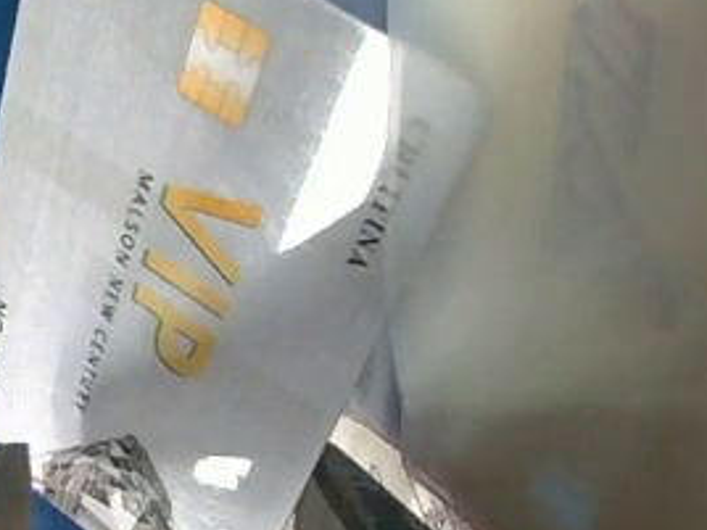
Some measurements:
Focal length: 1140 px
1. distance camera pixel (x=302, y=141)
11.4 cm
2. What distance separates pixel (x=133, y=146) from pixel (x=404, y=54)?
3.3 cm
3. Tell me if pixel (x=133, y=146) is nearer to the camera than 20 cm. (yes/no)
Yes
